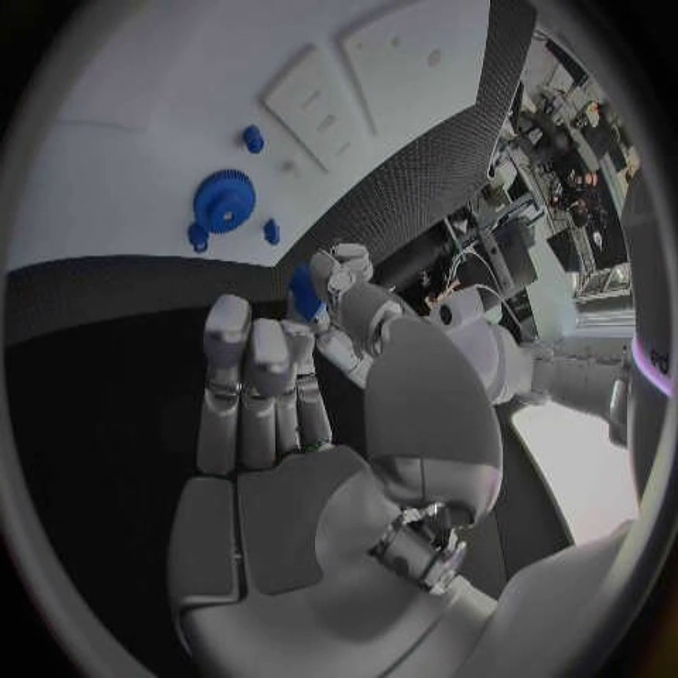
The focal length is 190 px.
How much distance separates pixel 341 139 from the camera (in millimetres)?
150

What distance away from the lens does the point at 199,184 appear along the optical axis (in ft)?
0.40

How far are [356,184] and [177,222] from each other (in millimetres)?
229

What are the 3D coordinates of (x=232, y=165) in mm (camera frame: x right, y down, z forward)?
(-88, -121, 126)

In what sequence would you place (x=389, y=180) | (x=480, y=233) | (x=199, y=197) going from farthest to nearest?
1. (x=480, y=233)
2. (x=389, y=180)
3. (x=199, y=197)

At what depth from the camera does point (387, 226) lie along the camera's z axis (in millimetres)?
423

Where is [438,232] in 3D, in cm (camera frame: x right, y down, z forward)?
(80.1, -65.3, 123.9)

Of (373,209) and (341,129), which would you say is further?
(373,209)

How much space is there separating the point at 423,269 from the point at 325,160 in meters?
1.56

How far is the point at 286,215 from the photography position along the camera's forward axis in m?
0.23

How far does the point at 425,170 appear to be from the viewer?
0.867 ft

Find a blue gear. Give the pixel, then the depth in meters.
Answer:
(218, 202), 0.133 meters

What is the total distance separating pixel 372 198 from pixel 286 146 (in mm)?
194

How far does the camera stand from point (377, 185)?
263mm

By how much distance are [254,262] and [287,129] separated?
0.18m

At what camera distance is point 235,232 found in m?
0.20

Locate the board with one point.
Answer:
[127,126]

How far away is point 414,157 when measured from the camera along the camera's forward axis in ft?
0.74

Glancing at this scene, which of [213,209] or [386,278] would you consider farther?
[386,278]
